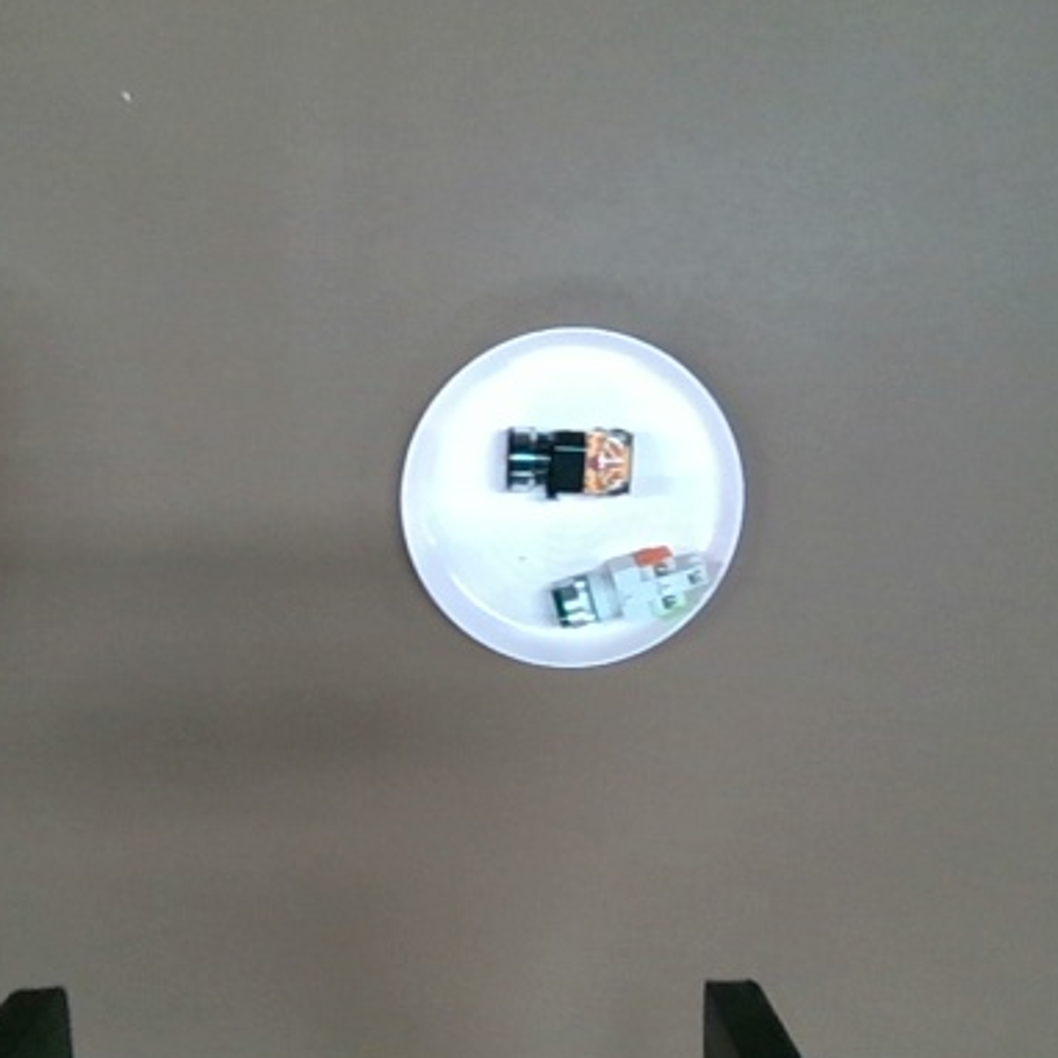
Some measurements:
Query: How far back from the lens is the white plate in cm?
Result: Around 60.6 centimeters.
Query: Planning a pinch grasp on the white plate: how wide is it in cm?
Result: Around 18.6 centimeters.
